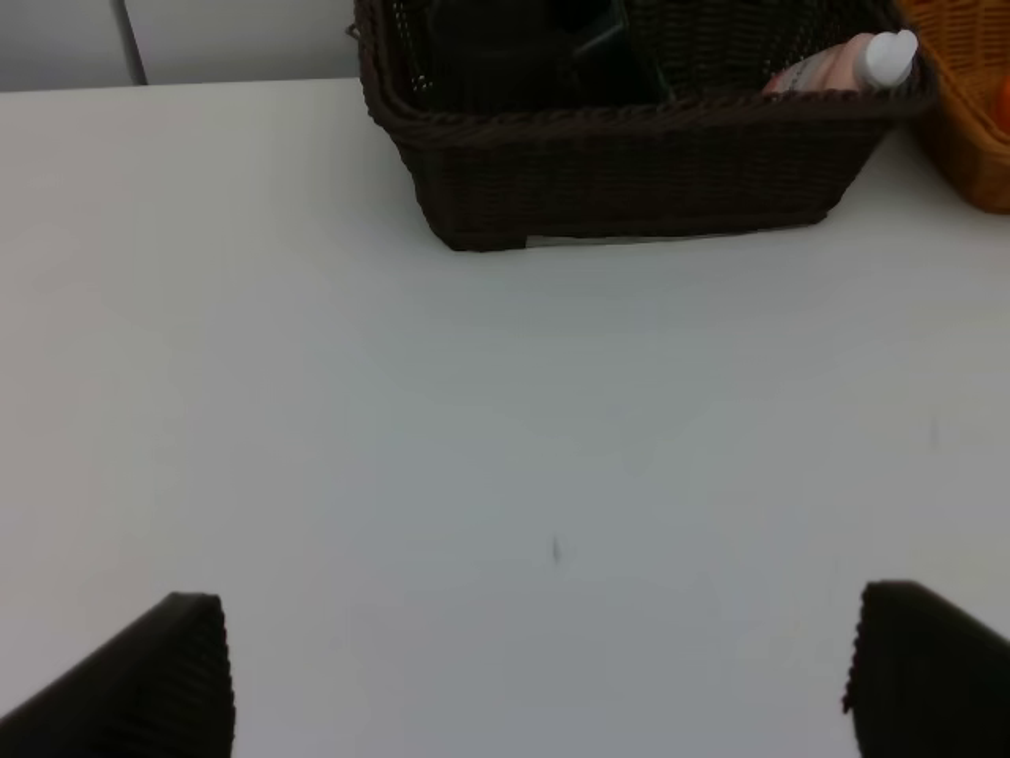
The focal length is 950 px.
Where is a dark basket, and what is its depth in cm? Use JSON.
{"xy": [723, 158], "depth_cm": 49.5}
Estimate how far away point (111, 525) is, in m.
0.419
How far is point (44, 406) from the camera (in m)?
0.458
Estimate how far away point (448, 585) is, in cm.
40.6
